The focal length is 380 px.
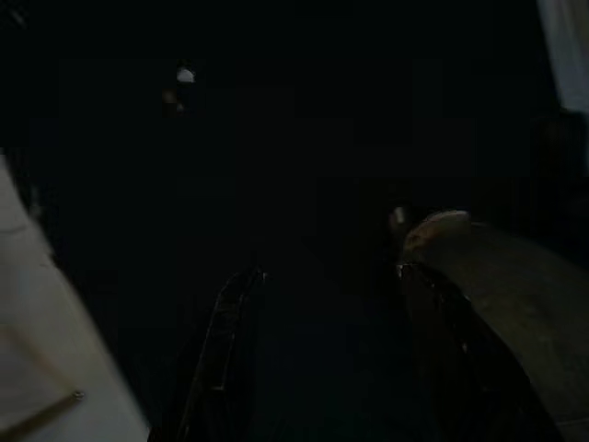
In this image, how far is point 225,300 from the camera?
0.088 meters

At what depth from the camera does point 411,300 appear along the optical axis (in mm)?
103

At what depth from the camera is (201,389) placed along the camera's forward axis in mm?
67

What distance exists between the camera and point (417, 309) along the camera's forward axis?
0.098 m

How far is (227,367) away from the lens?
0.072 m

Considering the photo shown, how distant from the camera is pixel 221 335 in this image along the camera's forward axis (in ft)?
0.256
